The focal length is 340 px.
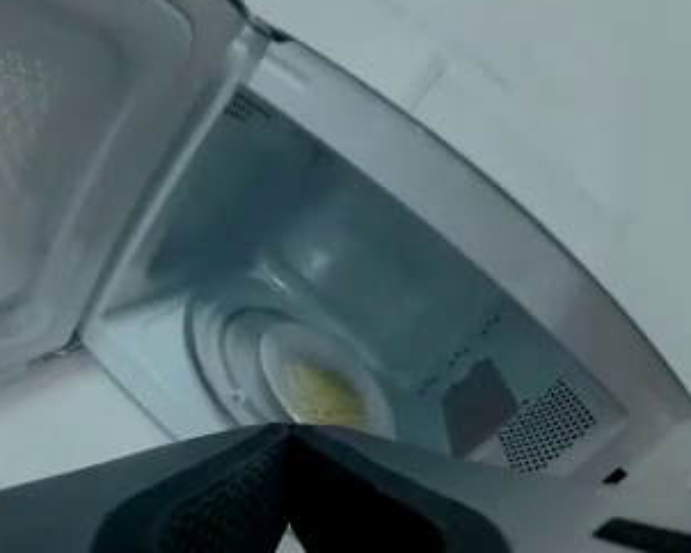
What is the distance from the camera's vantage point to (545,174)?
42.8 centimetres

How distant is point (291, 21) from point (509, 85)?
328 mm

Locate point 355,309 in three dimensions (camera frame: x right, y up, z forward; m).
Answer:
(0.014, -0.043, 0.449)

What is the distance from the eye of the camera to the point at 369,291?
0.443 meters

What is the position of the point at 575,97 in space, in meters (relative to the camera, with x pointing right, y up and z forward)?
(0.340, 0.250, 0.429)

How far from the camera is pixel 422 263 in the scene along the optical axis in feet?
1.408

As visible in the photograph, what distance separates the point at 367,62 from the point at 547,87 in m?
0.261

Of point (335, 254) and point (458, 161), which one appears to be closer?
point (458, 161)

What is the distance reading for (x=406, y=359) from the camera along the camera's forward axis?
45.0cm

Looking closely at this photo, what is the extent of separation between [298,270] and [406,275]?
0.447 feet

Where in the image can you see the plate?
[319,382]

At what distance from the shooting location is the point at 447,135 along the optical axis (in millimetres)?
430

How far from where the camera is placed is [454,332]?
432 millimetres

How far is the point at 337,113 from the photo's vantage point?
154 millimetres

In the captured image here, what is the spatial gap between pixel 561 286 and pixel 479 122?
343 mm

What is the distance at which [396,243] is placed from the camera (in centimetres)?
42.9
